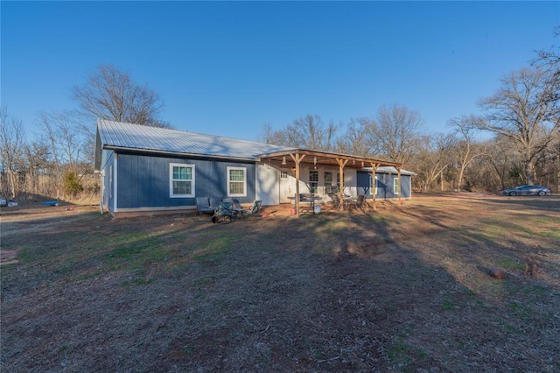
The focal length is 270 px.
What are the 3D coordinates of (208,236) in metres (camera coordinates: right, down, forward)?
(-1.92, 1.36, 7.20)

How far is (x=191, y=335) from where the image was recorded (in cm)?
259

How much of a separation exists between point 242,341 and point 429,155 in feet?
145

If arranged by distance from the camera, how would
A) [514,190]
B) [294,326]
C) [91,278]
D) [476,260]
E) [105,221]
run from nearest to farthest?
[294,326]
[91,278]
[476,260]
[105,221]
[514,190]

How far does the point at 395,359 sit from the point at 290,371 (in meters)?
0.91

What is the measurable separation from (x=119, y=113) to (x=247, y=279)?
3163 centimetres

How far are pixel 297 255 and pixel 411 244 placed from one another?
2.89 metres

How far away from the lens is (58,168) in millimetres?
23766

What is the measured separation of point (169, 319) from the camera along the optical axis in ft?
9.56

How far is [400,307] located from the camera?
10.5 ft

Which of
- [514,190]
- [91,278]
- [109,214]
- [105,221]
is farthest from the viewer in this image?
[514,190]

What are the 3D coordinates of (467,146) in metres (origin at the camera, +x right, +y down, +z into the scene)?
(26.88, -5.70, 38.28)

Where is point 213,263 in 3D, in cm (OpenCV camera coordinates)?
(-123, 141, 492)

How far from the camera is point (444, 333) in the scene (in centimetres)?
265

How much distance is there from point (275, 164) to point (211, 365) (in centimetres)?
1279

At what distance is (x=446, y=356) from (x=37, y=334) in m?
3.84

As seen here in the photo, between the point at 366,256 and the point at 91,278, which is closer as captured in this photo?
the point at 91,278

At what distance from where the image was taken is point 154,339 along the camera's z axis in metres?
2.53

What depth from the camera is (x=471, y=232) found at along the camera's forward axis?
7.86 meters

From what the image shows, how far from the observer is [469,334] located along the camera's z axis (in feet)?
8.68

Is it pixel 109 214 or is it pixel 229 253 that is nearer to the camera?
pixel 229 253

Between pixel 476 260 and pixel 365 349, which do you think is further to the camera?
pixel 476 260

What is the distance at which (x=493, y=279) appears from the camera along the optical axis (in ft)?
13.6
